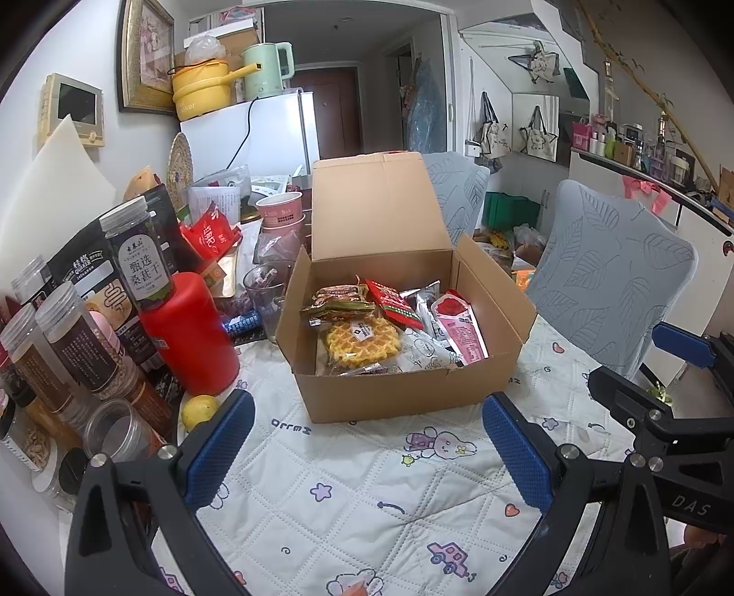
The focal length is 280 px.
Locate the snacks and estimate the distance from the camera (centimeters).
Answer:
(390, 321), 34.6 centimeters

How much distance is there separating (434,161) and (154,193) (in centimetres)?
77.7

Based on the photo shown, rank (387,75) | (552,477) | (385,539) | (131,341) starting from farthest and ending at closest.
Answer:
(387,75), (131,341), (385,539), (552,477)

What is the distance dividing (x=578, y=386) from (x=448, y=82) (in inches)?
79.85

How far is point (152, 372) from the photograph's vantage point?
0.346 metres

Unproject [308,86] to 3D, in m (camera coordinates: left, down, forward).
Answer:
(0.737, -2.915, 2.752)

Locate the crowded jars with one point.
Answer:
(78, 349)

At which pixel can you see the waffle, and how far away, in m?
(364, 345), 0.305 m

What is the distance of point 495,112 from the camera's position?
5.195 ft

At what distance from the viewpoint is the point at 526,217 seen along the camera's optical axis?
1.905 metres

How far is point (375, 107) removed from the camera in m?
2.776

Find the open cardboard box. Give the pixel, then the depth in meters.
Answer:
(404, 394), 0.268 meters

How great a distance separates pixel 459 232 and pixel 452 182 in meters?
0.156

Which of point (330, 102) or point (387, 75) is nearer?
point (387, 75)

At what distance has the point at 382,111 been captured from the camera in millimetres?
2700

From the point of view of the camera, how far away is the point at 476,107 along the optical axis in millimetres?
1528

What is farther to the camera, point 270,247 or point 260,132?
point 260,132

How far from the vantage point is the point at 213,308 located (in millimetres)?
317

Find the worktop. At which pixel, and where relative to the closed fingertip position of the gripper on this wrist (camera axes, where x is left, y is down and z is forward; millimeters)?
[367,495], offset (-2, 142, 97)

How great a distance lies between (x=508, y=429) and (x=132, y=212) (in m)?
0.327

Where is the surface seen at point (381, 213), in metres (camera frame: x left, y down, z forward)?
(-0.027, -0.165, 0.463)

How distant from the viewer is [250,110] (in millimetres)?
749
